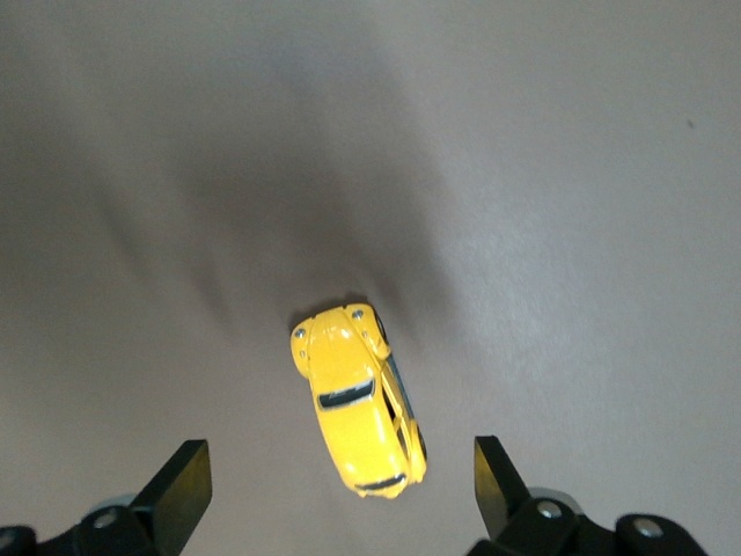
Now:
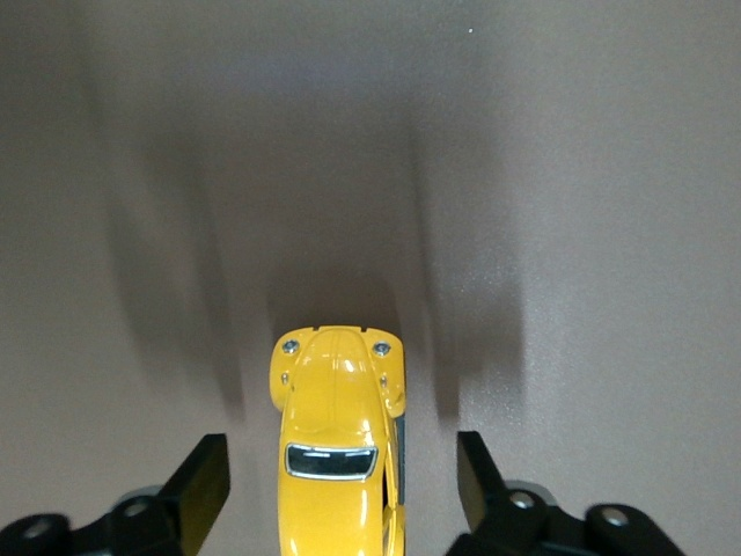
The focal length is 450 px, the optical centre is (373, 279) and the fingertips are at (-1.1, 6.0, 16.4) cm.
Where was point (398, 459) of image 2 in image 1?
[399, 387]
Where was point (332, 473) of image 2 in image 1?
[349, 401]
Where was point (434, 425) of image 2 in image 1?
[411, 357]
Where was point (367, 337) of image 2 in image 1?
[347, 311]
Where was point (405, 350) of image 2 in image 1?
[375, 311]
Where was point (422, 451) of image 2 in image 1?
[410, 376]
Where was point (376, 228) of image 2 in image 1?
[333, 238]
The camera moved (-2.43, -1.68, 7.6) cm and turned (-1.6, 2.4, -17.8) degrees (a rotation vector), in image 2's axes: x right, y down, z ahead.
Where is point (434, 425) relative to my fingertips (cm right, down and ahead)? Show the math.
In image 1: (411, 357)
Lens distortion: small
With the camera's turn undone = (411, 357) rotated by (1.6, -2.4, 17.8) degrees = (369, 349)
Disparity in y = 349 − 425 = -76 px
Pixels from centre = 349 − 279 = 70 px
Depth = (focal length × move down − pixels from centre × move ahead) ÷ disparity = (450 × (-1.68) − 70 × 7.6) ÷ (-76) = (-756 − 532) ÷ (-76) = -1288 ÷ (-76) = 16.9 cm
Right of the camera = (x − centre x) × depth ÷ focal length = (434 − 373) × 16.9 ÷ 450 = 2.3 cm
Down from the camera = (y − centre y) × depth ÷ focal length = (425 − 279) × 16.9 ÷ 450 = 5.5 cm
From the fingertips = (right, down, depth) − fingertips = (2.3, 5.5, 16.9) − (-1.1, 6.0, 16.4) = (3.4, -0.5, 0.5) cm
Is that point where the fingertips would close? maybe
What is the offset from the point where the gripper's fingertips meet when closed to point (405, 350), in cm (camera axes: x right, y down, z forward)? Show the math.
In image 1: (375, 311)
Lens distortion: small
With the camera's turn undone = (375, 311) rotated by (1.6, -2.4, 17.8) degrees = (349, 295)
Disparity in x = 349 − 405 = -56 px
Pixels from centre = 349 − 373 = -24 px
Depth = (focal length × move right − pixels from centre × move ahead) ÷ disparity = (450 × (-2.43) − (-24) × 7.6) ÷ (-56) = (-1093.5 − (-182.4)) ÷ (-56) = -911.1 ÷ (-56) = 16.3 cm
Right of the camera = (x − centre x) × depth ÷ focal length = (405 − 373) × 16.3 ÷ 450 = 1.2 cm
Down from the camera = (y − centre y) × depth ÷ focal length = (350 − 279) × 16.3 ÷ 450 = 2.6 cm
From the fingertips = (right, down, depth) − fingertips = (1.2, 2.6, 16.3) − (-1.1, 6.0, 16.4) = (2.3, -3.4, -0.1) cm
Is that point where the fingertips would close? no
